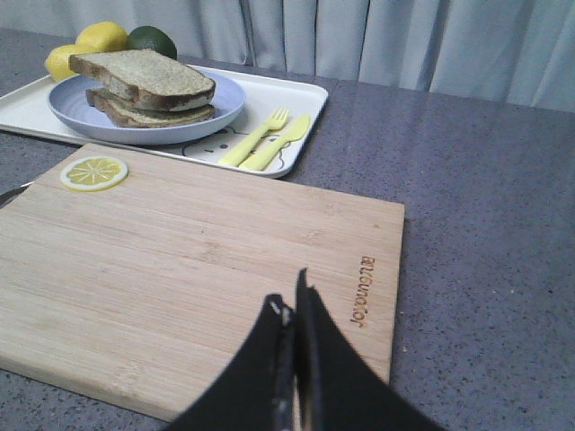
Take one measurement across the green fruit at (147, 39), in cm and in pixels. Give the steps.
True size ≈ 6.3 cm
Endpoints: (129, 35), (174, 45)
Apparent size = √((174 - 129)² + (45 - 35)²) = 46 px
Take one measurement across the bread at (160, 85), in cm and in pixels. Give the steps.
True size ≈ 14.7 cm
Endpoints: (84, 54), (204, 104)
Apparent size = √((204 - 84)² + (104 - 54)²) = 130 px
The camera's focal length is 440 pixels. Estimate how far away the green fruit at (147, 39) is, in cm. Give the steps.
Distance from the camera = focal length · true size / apparent size = 440 · 6.3 / 46 = 60.3 cm
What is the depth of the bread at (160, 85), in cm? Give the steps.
Distance from the camera = focal length · true size / apparent size = 440 · 14.7 / 130 = 49.8 cm
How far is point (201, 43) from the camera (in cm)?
76.3
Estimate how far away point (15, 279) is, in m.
0.308
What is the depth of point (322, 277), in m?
0.325
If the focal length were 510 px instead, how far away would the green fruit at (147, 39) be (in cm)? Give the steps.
Distance from the camera = focal length · true size / apparent size = 510 · 6.3 / 46 = 69.8 cm
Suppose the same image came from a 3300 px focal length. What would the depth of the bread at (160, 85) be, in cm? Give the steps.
Distance from the camera = focal length · true size / apparent size = 3300 · 14.7 / 130 = 373.2 cm
